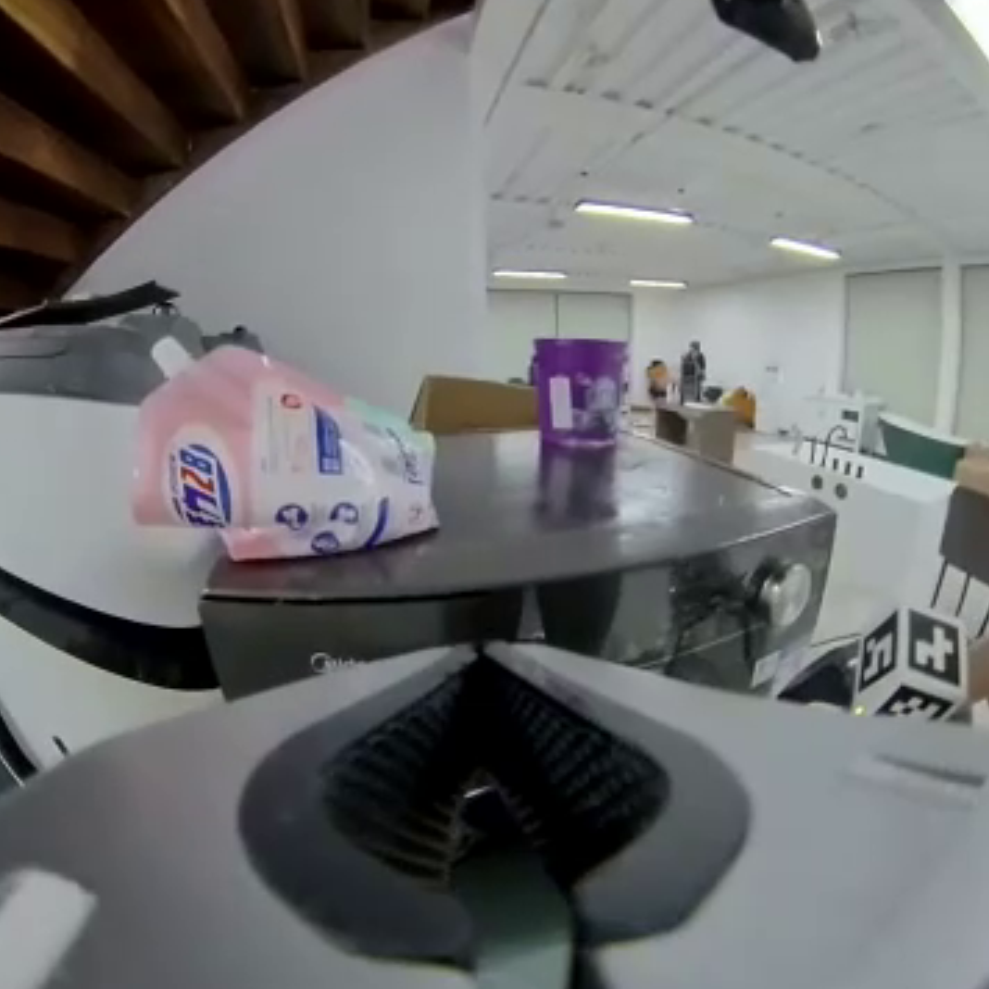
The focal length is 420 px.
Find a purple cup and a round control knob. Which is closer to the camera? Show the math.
Purple cup: at (576, 368), depth ≈ 63.6 cm
Round control knob: at (784, 590), depth ≈ 30.8 cm
Comparison: 30.8 < 63.6
Closer to the camera: round control knob
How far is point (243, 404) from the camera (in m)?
0.279
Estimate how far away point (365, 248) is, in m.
1.493
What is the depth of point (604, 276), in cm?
518.8
